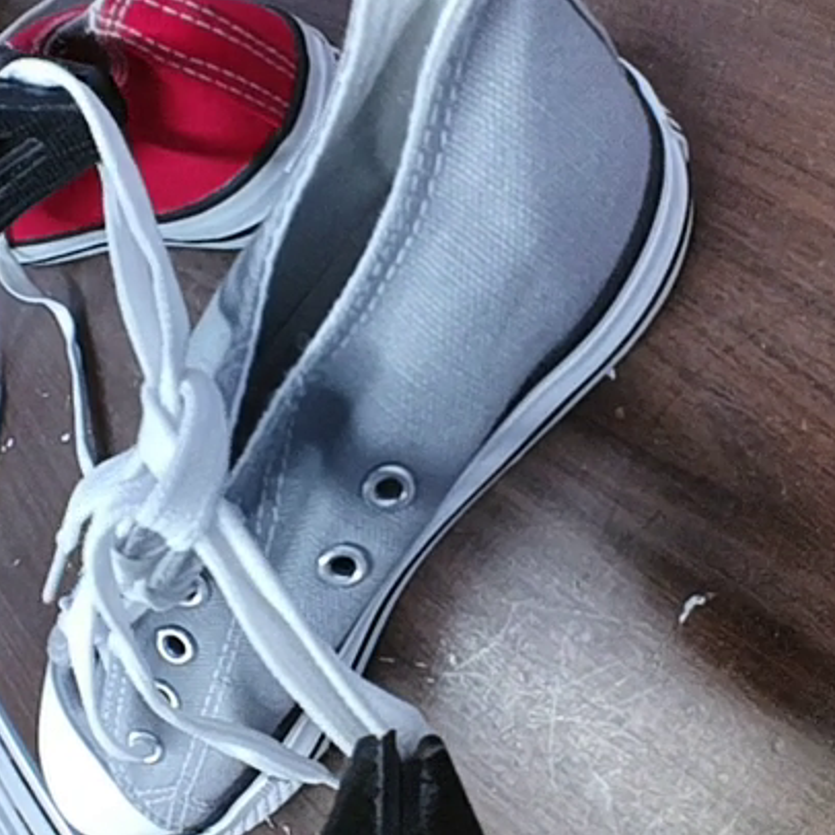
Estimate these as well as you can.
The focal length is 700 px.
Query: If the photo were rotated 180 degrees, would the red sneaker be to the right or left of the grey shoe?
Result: right
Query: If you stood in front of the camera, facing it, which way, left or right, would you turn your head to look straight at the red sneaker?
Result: right
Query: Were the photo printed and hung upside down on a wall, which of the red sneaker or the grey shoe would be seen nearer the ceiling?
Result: the grey shoe
